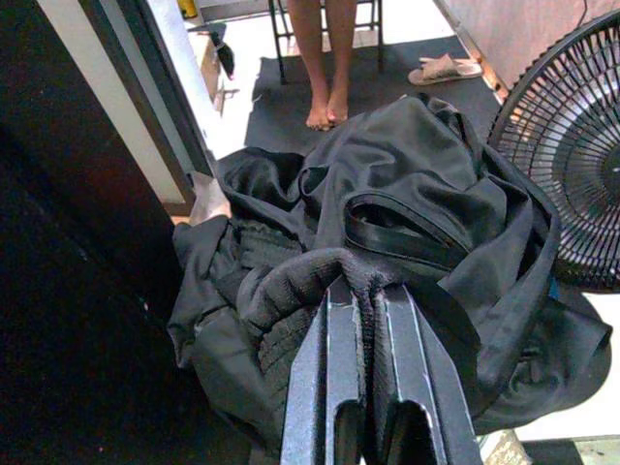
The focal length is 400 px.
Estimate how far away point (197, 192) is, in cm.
115.9
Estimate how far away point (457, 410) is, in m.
0.06
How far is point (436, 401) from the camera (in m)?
0.06
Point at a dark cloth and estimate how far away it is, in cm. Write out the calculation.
Pixel: (401, 199)
Edges: (176, 352), (558, 231)
Span in pixels = √((558 − 176)² + (352 − 231)²) = 401 px
Physical span ≈ 30.9 cm
Depth = focal length × physical span ÷ span in pixels = 400 × 30.9 ÷ 401 = 30.8 cm
